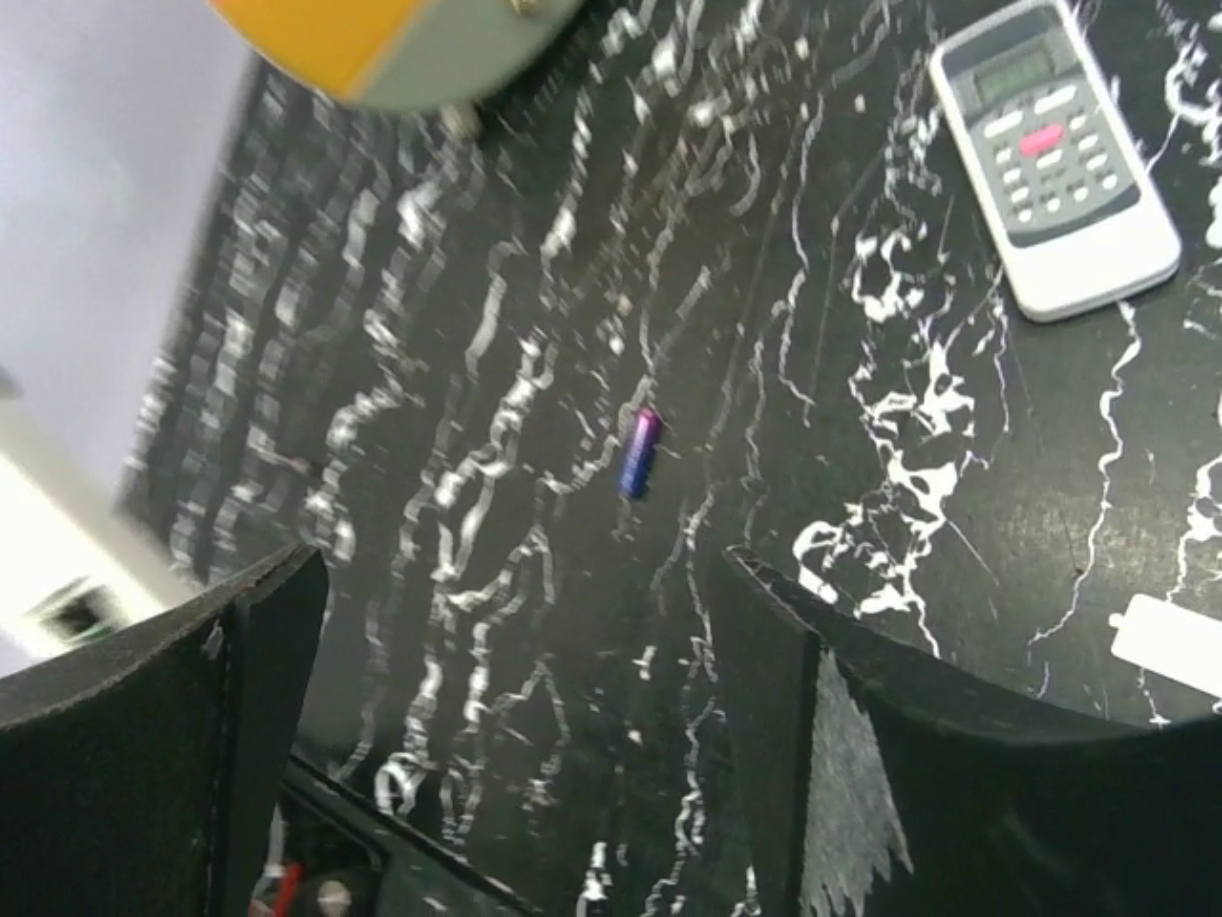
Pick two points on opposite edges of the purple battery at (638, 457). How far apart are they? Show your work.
Real span ≈ 4.4 cm
Edge pixels: (628, 495), (652, 410)
Apparent span = sqrt((652 - 628)^2 + (495 - 410)^2) = 88 px
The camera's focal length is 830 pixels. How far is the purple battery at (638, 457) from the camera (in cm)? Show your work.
Distance = focal length * real span / apparent span = 830 * 4.4 / 88 = 41.5 cm
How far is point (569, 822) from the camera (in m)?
0.399
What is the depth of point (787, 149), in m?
0.404
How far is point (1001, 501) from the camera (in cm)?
32.3
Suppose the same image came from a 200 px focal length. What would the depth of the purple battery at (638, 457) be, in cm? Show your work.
Distance = focal length * real span / apparent span = 200 * 4.4 / 88 = 10.0 cm
